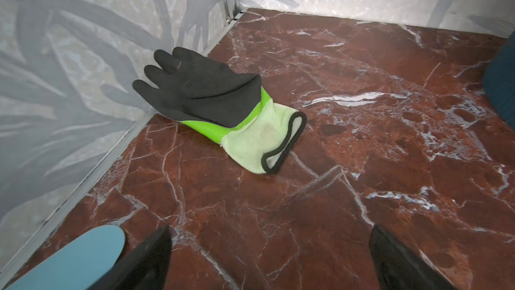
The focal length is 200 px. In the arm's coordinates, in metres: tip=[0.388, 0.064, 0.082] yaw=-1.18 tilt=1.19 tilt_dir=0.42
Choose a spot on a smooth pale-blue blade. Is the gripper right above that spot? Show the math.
Smooth pale-blue blade: at (62, 267)
Where the gripper would land: (275, 265)
Error right in the image ~ -0.157 m
Error up in the image ~ 0.001 m
Image right, in the arm's axes = (cos(yaw), sin(yaw)) = (cos(-1.18), sin(-1.18)) = (0.381, -0.925)
Image up, in the arm's axes = (-sin(yaw), cos(yaw)) = (0.925, 0.381)
Move = error right * image right + error up * image up = -0.157 * (0.381, -0.925) + 0.001 * (0.925, 0.381) = (-0.059, 0.146) m
Target = tip + move = (0.388, 0.064) + (-0.059, 0.146) = (0.329, 0.210) m
Length of the move = sqrt((-0.059)**2 + 0.146**2) = 0.157 m
Lined up (within 0.02 m)? 0.157 >= 0.02, so no
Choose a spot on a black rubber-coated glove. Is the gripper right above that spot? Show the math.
Black rubber-coated glove: at (201, 90)
Where the gripper would land: (275, 265)
Error right in the image ~ -0.082 m
Error up in the image ~ 0.163 m
Image right, in the arm's axes = (cos(yaw), sin(yaw)) = (cos(-1.18), sin(-1.18)) = (0.381, -0.925)
Image up, in the arm's axes = (-sin(yaw), cos(yaw)) = (0.925, 0.381)
Move = error right * image right + error up * image up = -0.082 * (0.381, -0.925) + 0.163 * (0.925, 0.381) = (0.120, 0.138) m
Target = tip + move = (0.388, 0.064) + (0.120, 0.138) = (0.508, 0.202) m
Length of the move = sqrt(0.120**2 + 0.138**2) = 0.183 m
Lined up (within 0.02 m)? 0.183 >= 0.02, so no
